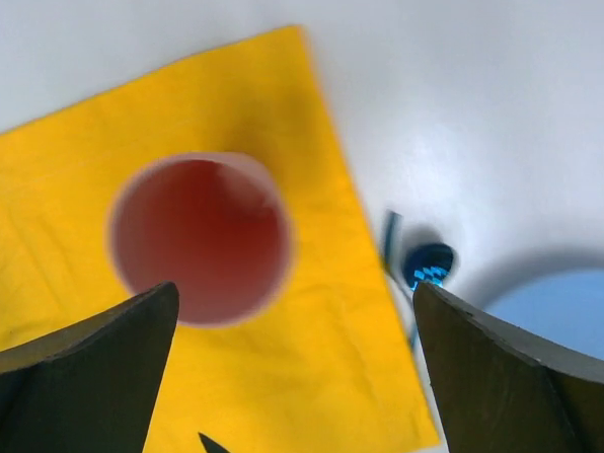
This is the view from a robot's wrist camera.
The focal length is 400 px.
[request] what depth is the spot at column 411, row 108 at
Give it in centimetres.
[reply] 28.1 centimetres.
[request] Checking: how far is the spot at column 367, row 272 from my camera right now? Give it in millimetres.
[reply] 315 millimetres.
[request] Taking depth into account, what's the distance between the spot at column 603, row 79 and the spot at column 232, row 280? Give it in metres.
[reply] 0.280 metres.
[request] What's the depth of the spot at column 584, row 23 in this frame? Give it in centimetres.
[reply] 25.9 centimetres.
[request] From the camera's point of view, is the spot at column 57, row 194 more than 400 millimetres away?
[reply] No.
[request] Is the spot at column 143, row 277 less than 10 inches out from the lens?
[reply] Yes.
